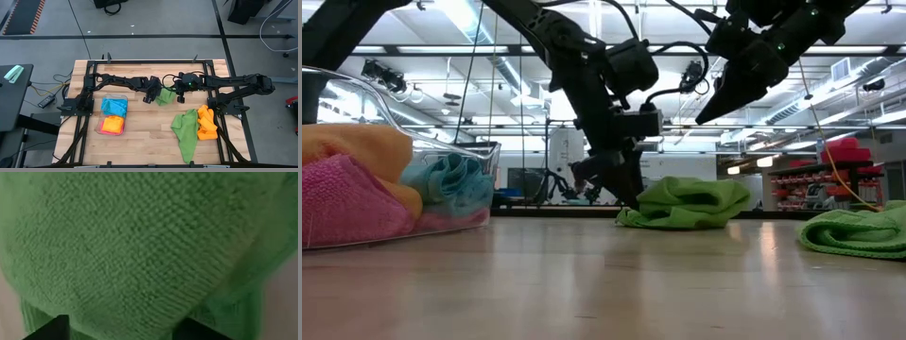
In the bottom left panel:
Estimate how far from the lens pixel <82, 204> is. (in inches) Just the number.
3.7
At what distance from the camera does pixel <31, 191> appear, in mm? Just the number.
96
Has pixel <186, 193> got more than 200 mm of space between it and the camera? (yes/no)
no
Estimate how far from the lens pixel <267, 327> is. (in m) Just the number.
0.124
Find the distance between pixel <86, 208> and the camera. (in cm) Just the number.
9.4
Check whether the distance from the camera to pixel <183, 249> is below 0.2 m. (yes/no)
yes
